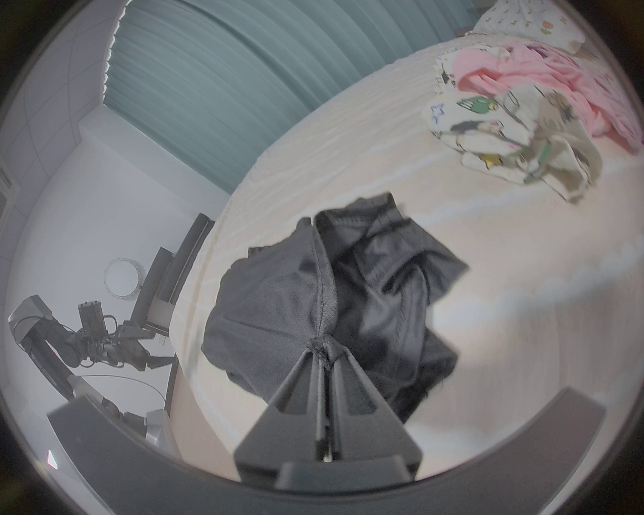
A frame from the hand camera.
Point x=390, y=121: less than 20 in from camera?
Yep

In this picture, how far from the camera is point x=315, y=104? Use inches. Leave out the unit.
44.2

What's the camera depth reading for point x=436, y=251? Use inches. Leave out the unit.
3.9

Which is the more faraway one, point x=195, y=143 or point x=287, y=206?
point x=195, y=143

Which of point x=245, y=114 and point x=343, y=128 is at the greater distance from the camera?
point x=245, y=114

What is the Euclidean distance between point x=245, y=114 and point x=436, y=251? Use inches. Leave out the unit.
76.0

